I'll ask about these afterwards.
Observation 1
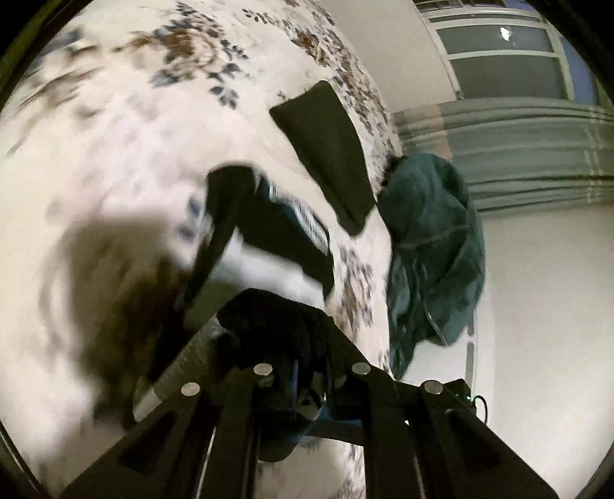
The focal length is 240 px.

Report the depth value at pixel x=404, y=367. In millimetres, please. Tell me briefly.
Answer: About 785 millimeters from the camera.
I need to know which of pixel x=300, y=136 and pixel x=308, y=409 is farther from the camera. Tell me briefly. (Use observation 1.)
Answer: Probably pixel x=300, y=136.
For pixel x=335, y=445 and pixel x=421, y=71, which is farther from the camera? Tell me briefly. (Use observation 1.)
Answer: My answer is pixel x=421, y=71.
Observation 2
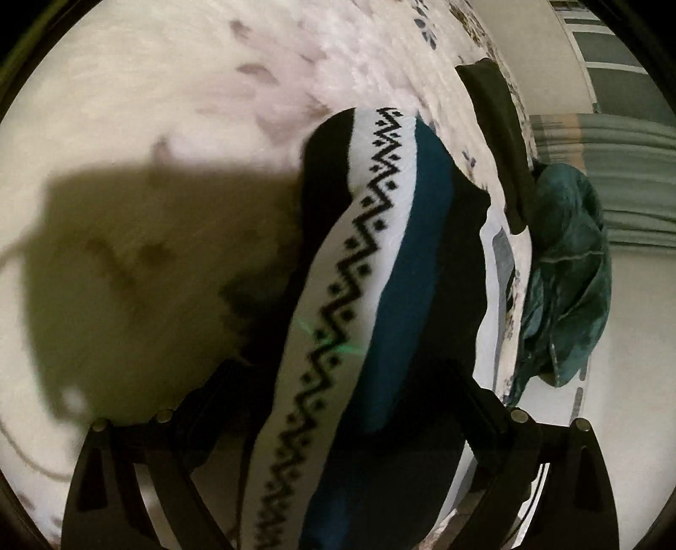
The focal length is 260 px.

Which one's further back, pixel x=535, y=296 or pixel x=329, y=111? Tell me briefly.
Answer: The more distant is pixel x=535, y=296.
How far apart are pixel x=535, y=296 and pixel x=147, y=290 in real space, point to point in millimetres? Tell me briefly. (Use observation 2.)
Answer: Looks like 773 millimeters.
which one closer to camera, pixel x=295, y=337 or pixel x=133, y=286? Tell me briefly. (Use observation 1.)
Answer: Going with pixel x=295, y=337.
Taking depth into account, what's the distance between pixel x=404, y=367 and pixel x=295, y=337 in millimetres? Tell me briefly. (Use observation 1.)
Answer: Close to 856 millimeters.
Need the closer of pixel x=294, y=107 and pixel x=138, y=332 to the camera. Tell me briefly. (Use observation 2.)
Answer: It's pixel x=138, y=332.
